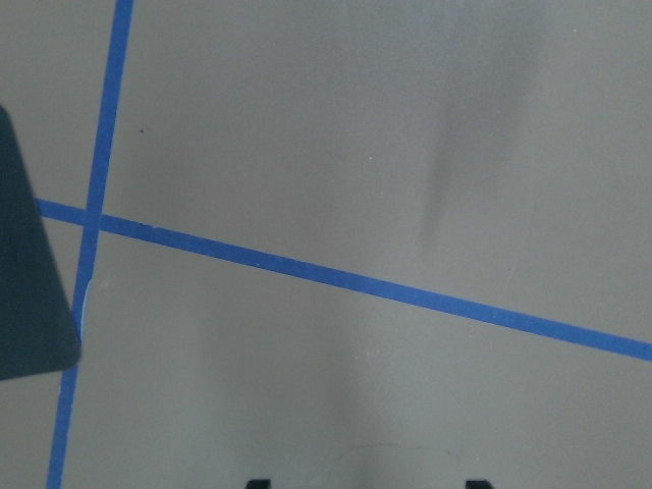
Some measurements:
What depth would a depth sensor at the camera report for pixel (x=149, y=348)?
1: 12 centimeters
2: 18 centimeters
3: 29 centimeters
3
What's the spatial distance between pixel (x=60, y=437) and pixel (x=611, y=30)?
1: 61 centimeters
2: 40 centimeters
2
Is pixel (x=611, y=30) less than 20 centimeters from the camera?
1: No
2: Yes
1
Is pixel (x=90, y=134) more than 16 centimeters from where the picture was taken?
1: Yes
2: No
1
How far from the camera would you say pixel (x=60, y=437) is?
1: 14 centimeters
2: 30 centimeters
3: 63 centimeters
2
Would you say pixel (x=621, y=345) sits under 12 centimeters away from the camera?
1: Yes
2: No
2
